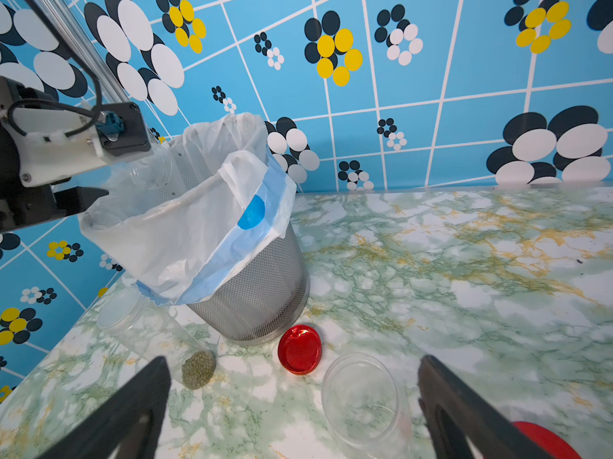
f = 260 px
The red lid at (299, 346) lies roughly 31 cm from the fingertips.
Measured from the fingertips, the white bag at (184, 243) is 19 cm away.
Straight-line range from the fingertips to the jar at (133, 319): 28 cm.
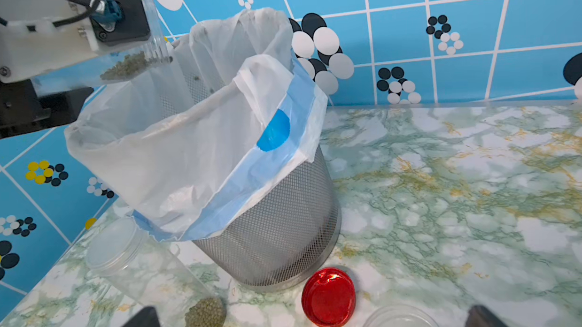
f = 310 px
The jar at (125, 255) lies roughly 27 cm from the fingertips.
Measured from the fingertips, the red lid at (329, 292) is 31 cm away.
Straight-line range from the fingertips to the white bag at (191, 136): 18 cm.
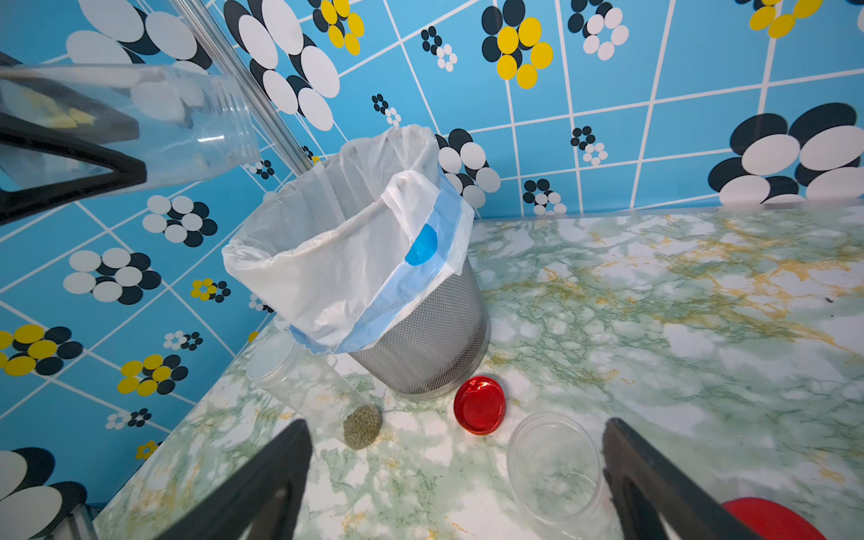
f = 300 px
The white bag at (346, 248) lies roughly 18 cm from the fingertips.
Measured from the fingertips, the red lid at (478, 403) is 31 cm away.
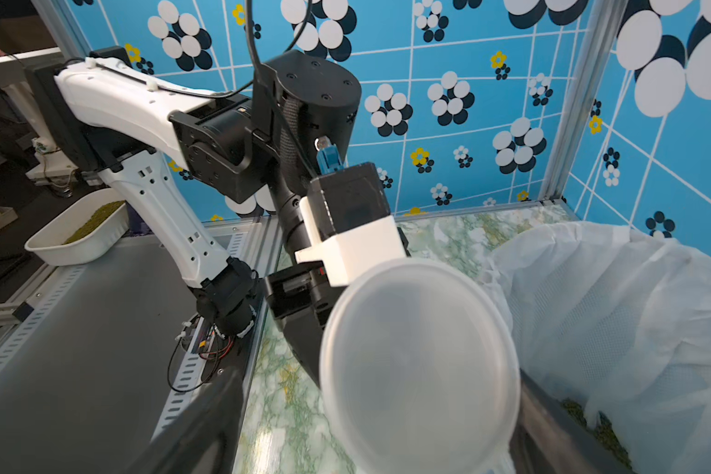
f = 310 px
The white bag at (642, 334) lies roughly 39 cm from the fingertips.
